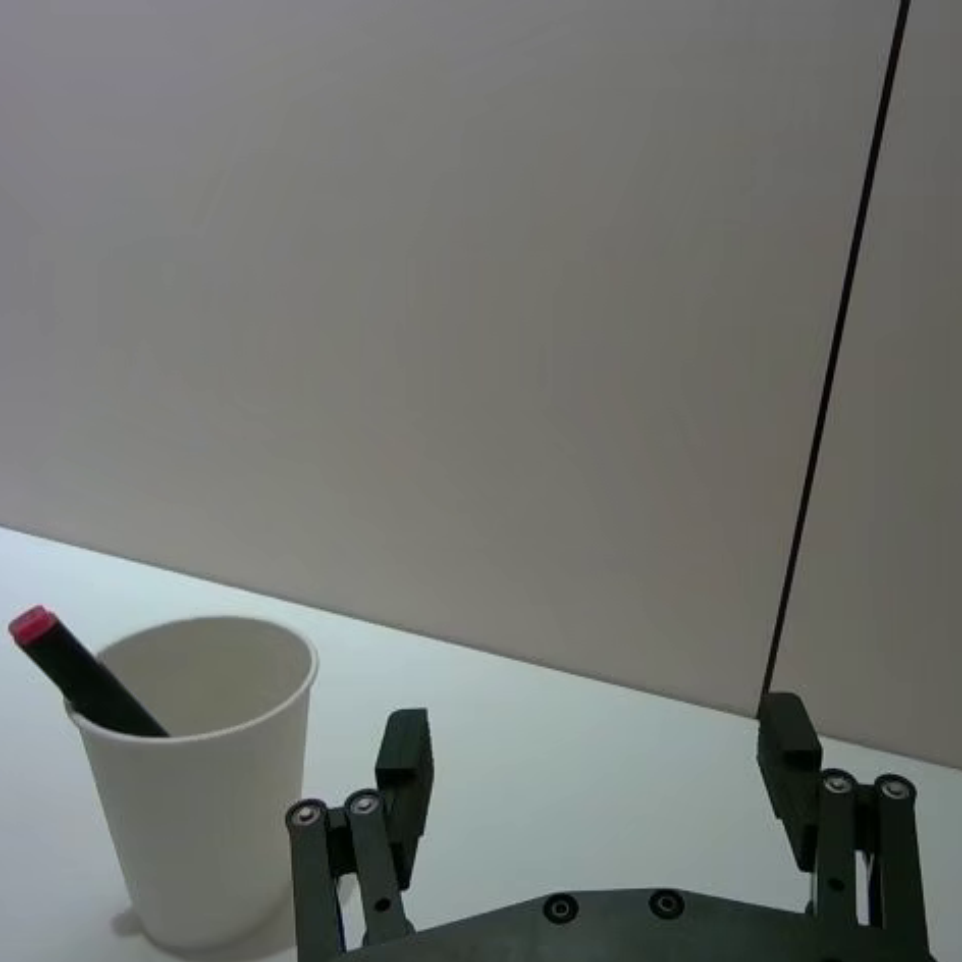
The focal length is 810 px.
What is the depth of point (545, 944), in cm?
10.2
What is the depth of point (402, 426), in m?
0.520
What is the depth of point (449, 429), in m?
0.509
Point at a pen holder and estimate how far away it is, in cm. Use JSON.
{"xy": [198, 795], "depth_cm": 28.0}
